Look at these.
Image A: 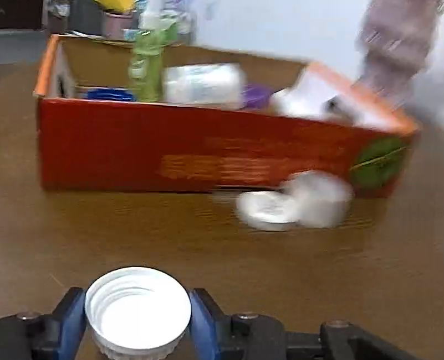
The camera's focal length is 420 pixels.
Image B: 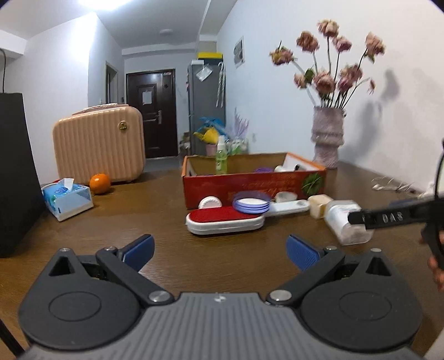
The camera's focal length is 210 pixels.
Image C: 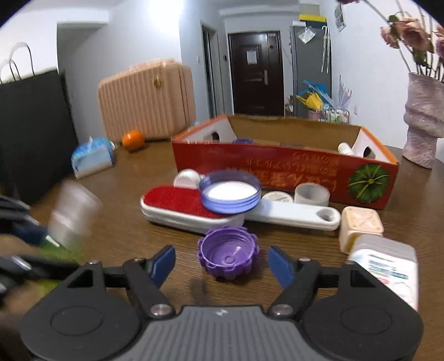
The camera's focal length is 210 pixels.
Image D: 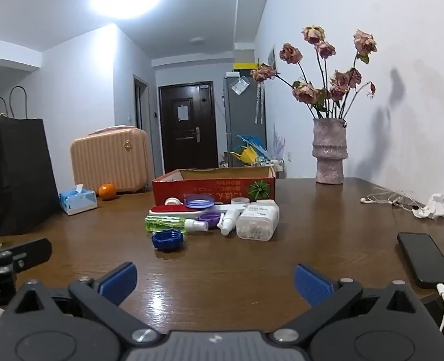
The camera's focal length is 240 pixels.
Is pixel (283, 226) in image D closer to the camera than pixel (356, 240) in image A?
no
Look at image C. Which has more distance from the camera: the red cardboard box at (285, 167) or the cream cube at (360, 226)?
red cardboard box
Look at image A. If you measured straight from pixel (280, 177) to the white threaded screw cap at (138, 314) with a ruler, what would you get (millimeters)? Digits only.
219
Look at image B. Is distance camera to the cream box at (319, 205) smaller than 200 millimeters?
no
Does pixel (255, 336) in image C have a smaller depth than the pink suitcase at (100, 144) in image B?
yes
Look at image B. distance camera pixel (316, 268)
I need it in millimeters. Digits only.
72
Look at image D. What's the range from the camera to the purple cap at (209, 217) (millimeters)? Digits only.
485
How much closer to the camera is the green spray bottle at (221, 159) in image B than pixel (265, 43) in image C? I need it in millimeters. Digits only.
2936
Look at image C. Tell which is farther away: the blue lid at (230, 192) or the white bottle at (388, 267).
blue lid
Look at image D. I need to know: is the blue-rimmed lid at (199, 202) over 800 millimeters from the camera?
no
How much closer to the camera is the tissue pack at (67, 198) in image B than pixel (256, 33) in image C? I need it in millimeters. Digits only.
3066
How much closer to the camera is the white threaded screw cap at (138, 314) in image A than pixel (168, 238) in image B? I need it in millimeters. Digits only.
195
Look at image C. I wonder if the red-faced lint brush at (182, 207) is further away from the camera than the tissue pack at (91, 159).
no
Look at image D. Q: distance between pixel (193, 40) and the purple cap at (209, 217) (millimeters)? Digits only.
4233
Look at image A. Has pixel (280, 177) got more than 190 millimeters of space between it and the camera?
yes
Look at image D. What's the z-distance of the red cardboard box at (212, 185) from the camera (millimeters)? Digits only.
607
